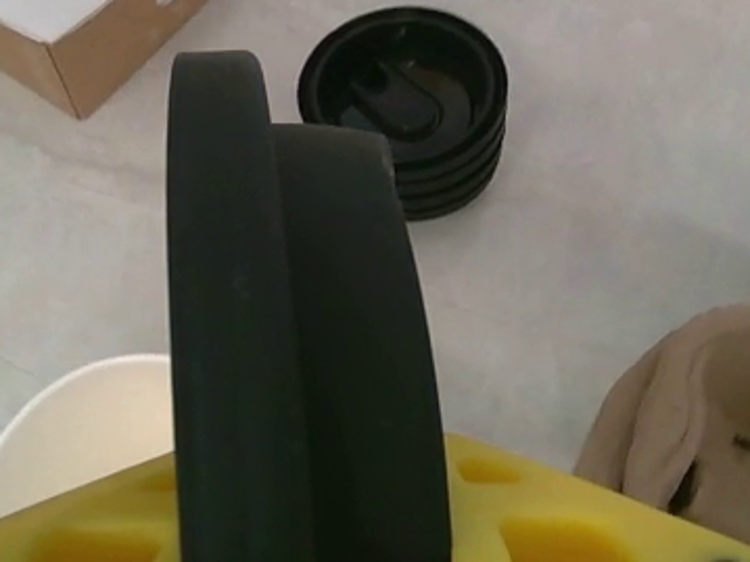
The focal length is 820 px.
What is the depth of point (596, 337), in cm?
35.1
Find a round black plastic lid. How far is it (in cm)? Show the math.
Pixel: (412, 76)
Edges: (299, 89), (506, 89)
Span in pixels = 506 − 299 = 207 px
Physical span ≈ 8.9 cm
Depth = focal length × physical span ÷ span in pixels = 820 × 8.9 ÷ 207 = 35.3 cm
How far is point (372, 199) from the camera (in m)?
0.072
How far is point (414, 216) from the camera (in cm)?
36.1
